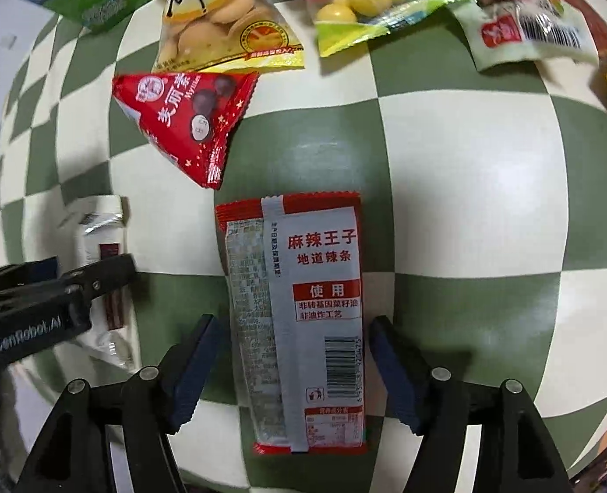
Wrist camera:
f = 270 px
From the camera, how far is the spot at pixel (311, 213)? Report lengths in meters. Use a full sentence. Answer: In this image, the depth of the spot at pixel (311, 213) is roughly 0.100 m.
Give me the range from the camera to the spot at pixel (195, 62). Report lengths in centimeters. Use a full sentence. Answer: Along the camera's viewing axis, the spot at pixel (195, 62) is 10.5 cm out.
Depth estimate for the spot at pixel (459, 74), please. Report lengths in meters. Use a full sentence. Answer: From the viewpoint of this photo, the spot at pixel (459, 74) is 0.084 m away.
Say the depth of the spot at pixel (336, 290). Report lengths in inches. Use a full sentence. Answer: The range from the camera to the spot at pixel (336, 290) is 3.9 in.
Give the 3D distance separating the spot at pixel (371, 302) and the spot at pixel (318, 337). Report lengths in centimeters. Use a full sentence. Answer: The spot at pixel (371, 302) and the spot at pixel (318, 337) are 2.5 cm apart.
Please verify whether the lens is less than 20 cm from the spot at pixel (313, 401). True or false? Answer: true
